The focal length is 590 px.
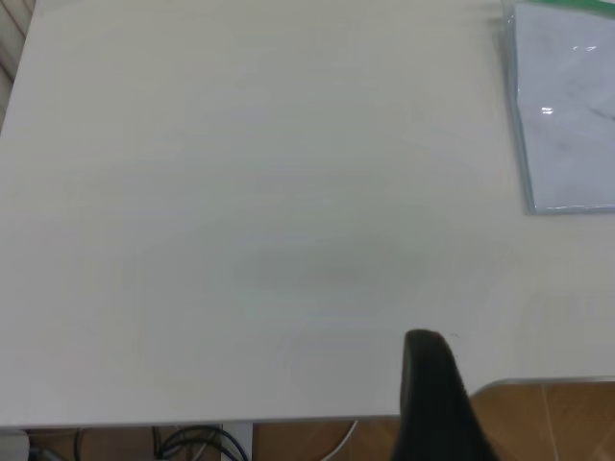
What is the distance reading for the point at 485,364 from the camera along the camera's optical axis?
1.511 ft

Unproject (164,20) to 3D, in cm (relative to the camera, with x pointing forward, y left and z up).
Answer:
(62.1, 15.6, 22.8)

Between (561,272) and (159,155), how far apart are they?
369 millimetres

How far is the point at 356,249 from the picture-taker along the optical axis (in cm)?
50.4

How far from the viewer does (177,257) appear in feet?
1.66

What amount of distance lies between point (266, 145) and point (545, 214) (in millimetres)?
256

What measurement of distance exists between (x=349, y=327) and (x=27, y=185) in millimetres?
321

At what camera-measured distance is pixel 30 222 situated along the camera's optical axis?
1.726 feet

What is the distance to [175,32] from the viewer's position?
2.015 ft

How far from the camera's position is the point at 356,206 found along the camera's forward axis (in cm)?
52.1

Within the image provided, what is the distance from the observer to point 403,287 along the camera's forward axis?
0.49m

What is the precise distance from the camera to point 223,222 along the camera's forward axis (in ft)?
1.70

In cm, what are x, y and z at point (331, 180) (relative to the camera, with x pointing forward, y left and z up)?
(53.4, -1.5, 5.2)

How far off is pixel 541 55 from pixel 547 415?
81.2 cm

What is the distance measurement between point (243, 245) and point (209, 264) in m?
0.03

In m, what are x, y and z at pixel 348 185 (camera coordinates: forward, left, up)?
(0.530, -0.031, 0.047)

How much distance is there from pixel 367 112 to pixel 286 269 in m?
0.18

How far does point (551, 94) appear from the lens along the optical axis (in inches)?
21.81
